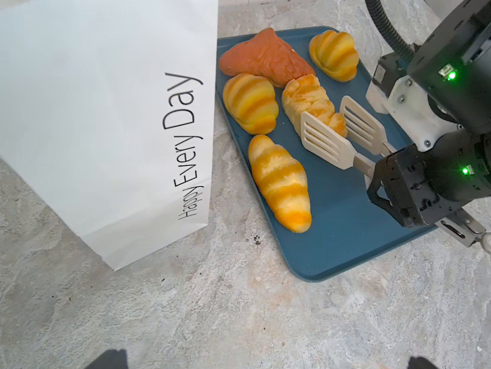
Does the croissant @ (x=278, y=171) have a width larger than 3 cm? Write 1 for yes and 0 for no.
1
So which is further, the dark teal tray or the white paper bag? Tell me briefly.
I think the dark teal tray.
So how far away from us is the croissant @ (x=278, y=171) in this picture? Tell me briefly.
About 38.0 cm from the camera.
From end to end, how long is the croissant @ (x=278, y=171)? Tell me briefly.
Estimated 13.2 cm.
